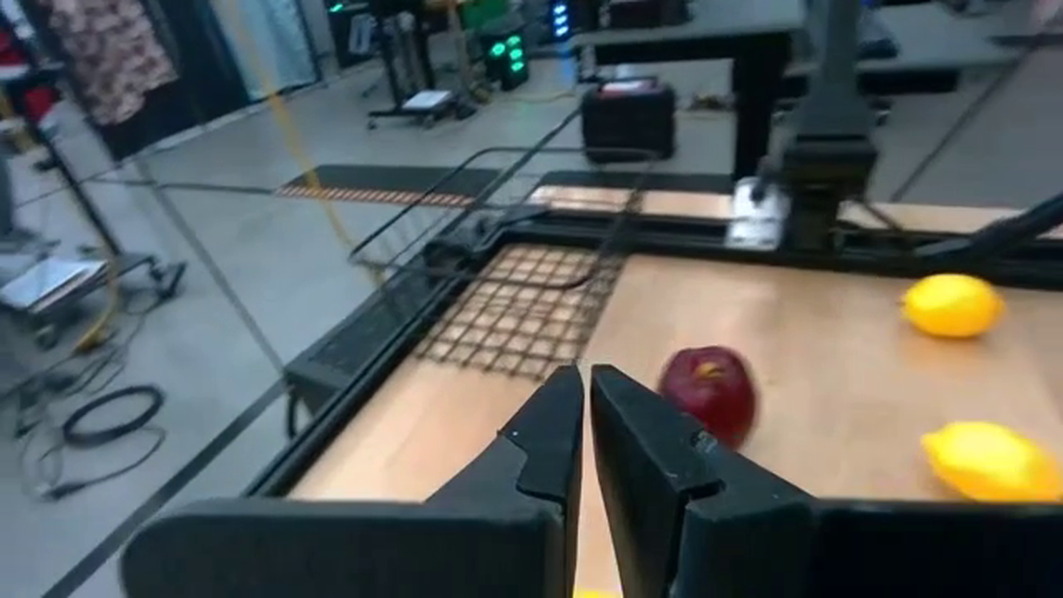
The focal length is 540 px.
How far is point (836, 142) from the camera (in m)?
0.508
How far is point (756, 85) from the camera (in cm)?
108.4
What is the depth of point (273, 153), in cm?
430.4
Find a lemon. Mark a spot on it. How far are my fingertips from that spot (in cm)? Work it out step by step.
Where the fingertips would meet: at (585, 399), depth ≈ 11.0 cm
Lemon: at (954, 306), depth ≈ 45.0 cm
Forward = object depth − fingertip depth = 45.0 − 11.0 = 34.0 cm
Right of the fingertips ≈ 34.4 cm
Down from the fingertips ≈ -1.8 cm
Total distance = √(forward² + right² + down²) = √(34.0² + 34.4² + (-1.8)²) = 48.4 cm
